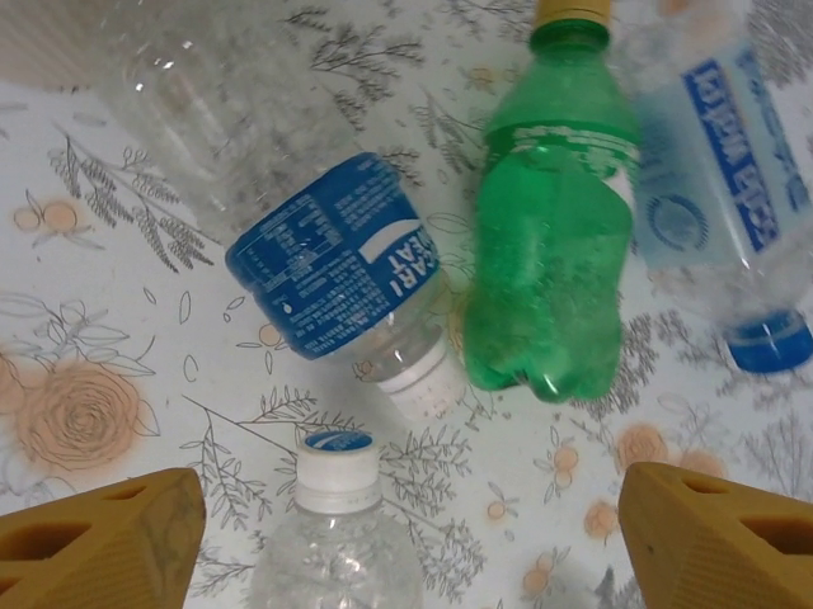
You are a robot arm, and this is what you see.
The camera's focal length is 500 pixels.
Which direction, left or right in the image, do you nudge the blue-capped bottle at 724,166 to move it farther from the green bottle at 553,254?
Right.
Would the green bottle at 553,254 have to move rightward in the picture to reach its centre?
No.
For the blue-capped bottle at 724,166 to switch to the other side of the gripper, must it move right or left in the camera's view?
Left.
